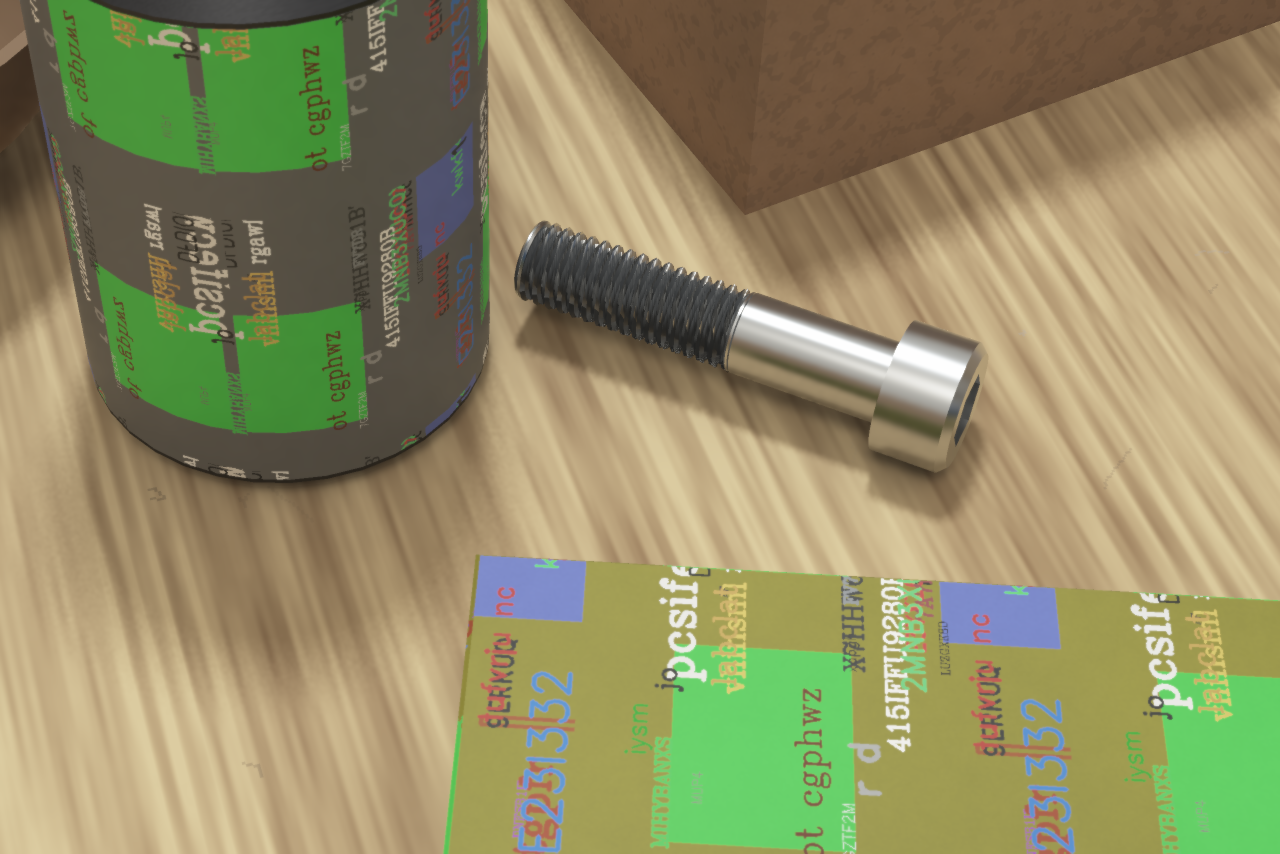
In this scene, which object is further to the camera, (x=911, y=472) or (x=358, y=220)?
(x=911, y=472)

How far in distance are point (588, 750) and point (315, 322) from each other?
8.7 cm

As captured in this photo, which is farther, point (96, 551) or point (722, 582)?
point (96, 551)

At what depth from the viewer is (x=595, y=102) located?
0.49m

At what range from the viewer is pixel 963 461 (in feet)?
1.42

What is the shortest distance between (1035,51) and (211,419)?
0.622 ft

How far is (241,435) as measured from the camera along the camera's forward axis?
0.41 m

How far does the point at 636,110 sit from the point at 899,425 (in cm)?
11.1

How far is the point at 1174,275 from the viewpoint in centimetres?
46.7

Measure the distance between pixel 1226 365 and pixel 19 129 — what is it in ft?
0.76

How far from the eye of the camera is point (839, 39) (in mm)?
451

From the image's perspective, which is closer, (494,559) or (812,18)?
(494,559)

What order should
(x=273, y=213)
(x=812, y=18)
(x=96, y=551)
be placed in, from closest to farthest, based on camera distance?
1. (x=273, y=213)
2. (x=96, y=551)
3. (x=812, y=18)

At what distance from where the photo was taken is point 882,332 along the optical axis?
0.45 metres

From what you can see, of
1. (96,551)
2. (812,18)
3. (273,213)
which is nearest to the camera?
(273,213)

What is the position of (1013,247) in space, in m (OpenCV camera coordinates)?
(0.074, -0.036, 0.470)

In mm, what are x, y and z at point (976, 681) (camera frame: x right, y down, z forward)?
(52, 39, 366)

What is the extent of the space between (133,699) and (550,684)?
0.07 metres

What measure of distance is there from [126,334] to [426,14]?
0.274 ft

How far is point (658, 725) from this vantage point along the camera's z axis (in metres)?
0.36

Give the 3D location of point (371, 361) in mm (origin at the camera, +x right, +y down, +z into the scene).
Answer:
(-45, -11, 400)

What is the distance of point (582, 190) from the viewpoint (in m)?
0.48

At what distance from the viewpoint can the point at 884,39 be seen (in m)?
0.46
